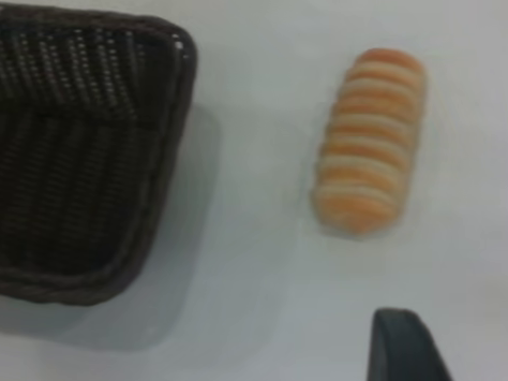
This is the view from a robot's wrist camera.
Any idea how wide the bread is? I need it in cm. A rough figure will do. -> Approx. 6 cm.
Let me check the distance from the basket at pixel (181,103) to the bread at pixel (368,140). I need it in cm. A rough figure will do. -> Approx. 13 cm.
Tell me how far into the scene the basket sits, measured from the camera. I need it in cm. A rough figure will do. -> Approx. 40 cm.
